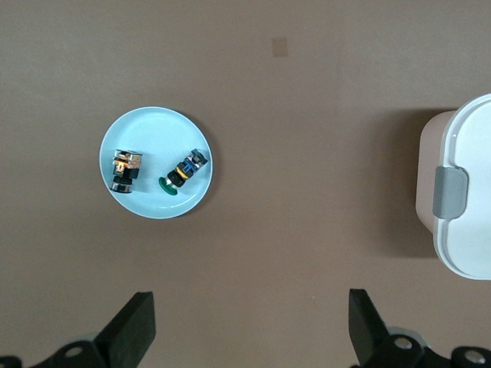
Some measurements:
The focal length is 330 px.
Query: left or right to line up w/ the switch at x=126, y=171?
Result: left
